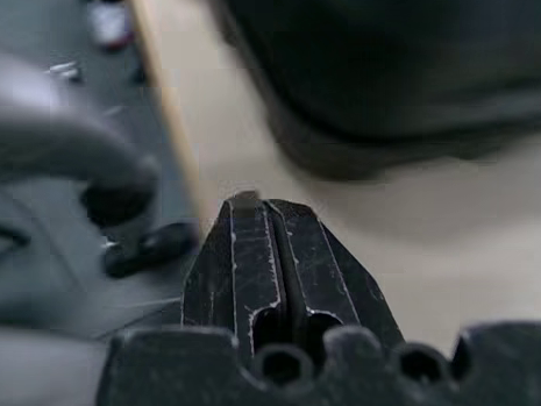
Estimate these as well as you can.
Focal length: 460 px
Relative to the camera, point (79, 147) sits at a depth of 444mm.
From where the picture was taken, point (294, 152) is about 150mm away.
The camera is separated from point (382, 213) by 149mm.
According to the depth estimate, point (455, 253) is 146mm from the camera.
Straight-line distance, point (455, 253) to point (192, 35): 123mm.
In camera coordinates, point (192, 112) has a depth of 160mm.
